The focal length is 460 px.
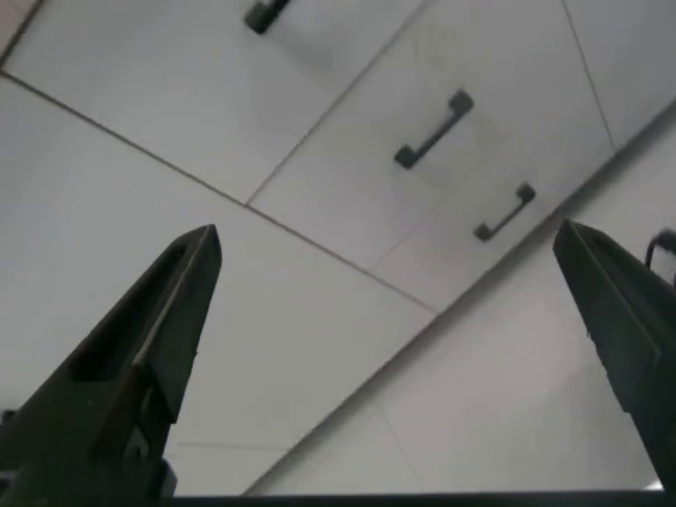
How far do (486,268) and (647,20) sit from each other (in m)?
0.370

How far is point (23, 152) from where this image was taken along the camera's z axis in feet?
1.152

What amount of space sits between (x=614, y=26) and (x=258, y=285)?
49.8cm

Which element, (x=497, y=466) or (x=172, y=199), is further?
(x=497, y=466)

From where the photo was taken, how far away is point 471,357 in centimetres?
83.0

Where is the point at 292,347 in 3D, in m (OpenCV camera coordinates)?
(-0.063, 0.128, 0.631)

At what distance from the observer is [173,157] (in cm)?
40.1

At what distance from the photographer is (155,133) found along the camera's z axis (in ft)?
1.251

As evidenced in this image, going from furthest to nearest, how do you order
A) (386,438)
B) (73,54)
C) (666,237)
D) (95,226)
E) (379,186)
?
(386,438), (666,237), (379,186), (95,226), (73,54)

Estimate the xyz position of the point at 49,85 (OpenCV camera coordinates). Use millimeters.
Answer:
(-204, -119, 331)

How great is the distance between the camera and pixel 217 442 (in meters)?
0.711

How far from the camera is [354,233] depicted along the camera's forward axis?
1.778 feet

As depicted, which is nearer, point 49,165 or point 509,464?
point 49,165

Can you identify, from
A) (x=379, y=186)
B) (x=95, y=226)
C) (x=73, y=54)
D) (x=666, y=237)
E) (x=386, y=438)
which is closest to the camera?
(x=73, y=54)

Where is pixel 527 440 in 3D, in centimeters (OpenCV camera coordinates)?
(30.4, 30.0, 72.0)

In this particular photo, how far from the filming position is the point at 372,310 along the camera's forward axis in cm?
64.9

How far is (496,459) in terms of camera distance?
0.737 metres

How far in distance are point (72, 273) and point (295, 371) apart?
0.337 metres

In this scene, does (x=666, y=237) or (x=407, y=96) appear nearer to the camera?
(x=407, y=96)

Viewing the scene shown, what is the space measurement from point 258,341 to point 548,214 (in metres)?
0.458

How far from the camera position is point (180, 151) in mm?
399

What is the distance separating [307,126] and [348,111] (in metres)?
0.042

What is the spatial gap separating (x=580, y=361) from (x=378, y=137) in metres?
0.517
